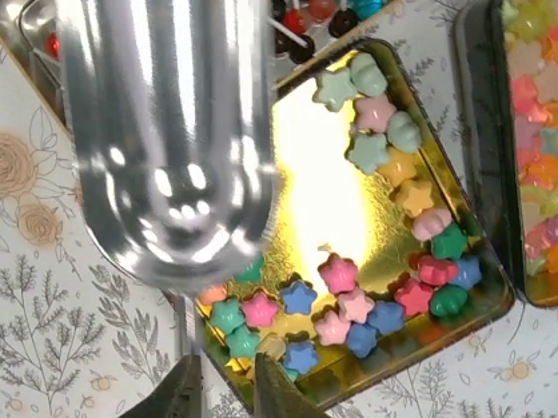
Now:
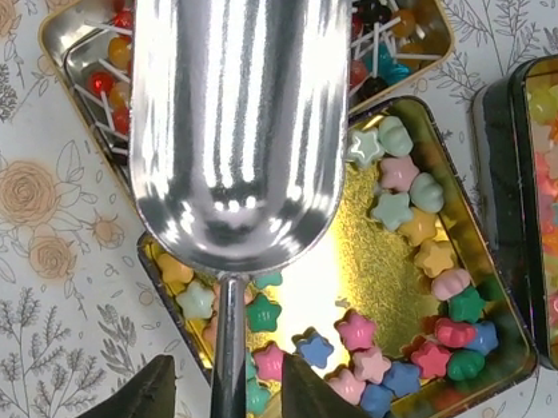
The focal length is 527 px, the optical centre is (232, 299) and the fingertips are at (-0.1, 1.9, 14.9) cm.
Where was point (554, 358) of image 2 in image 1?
[534, 292]
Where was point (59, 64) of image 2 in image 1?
[10, 34]
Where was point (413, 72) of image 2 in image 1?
[385, 3]
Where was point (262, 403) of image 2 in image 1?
[253, 347]
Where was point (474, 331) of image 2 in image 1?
[456, 268]
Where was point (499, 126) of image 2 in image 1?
[485, 48]
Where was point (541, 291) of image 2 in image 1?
[518, 230]
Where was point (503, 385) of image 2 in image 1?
[484, 321]
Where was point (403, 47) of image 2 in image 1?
out of view
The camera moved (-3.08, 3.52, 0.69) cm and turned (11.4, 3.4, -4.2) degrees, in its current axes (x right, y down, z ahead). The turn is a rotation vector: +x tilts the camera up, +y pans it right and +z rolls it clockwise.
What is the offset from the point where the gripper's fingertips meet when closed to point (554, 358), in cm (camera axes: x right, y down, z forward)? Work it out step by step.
Same point in image 1: (534, 292)
Lens distortion: small
Without the rotation = (534, 292) rotated by (-11.4, -3.4, 4.2) degrees = (495, 417)
Disparity in x = 495 - 554 = -59 px
Pixels from centre = 495 - 232 = 263 px
Depth = (focal length · move right - pixels from centre · move ahead) / disparity = (527 · (-3.08) - 263 · 0.69) / (-59) = (-1623.16 - 181.47) / (-59) = -1804.63 / (-59) = 30.6 cm
Right of the camera ≈ 19.0 cm
Down from the camera ≈ 3.4 cm
Offset = (right, down, depth) - fingertips = (19.0, 3.4, 30.6) - (-0.1, 1.9, 14.9) = (19.1, 1.5, 15.7) cm
If I closed now, would that point be between the fingertips? no
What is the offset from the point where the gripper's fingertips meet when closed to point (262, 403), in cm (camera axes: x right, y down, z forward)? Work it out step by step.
Same point in image 1: (253, 347)
Lens distortion: small
Without the rotation = (253, 347) rotated by (-11.4, -3.4, 4.2) degrees = (214, 456)
Disparity in y = 456 - 403 = 53 px
Pixels from centre = 456 - 299 = 157 px
Depth = (focal length · move down - pixels from centre · move ahead) / disparity = (527 · 3.52 - 157 · 0.69) / 53 = (1855.04 - 108.33) / 53 = 1746.71 / 53 = 33.0 cm
Right of the camera = (x - centre x) · depth / focal length = (262 - 232) · 33.0 / 527 = 1.9 cm
Down from the camera = (y - centre y) · depth / focal length = (403 - 299) · 33.0 / 527 = 6.5 cm
Offset = (right, down, depth) - fingertips = (1.9, 6.5, 33.0) - (-0.1, 1.9, 14.9) = (2.0, 4.6, 18.1) cm
If I closed now, would that point be between the fingertips? no
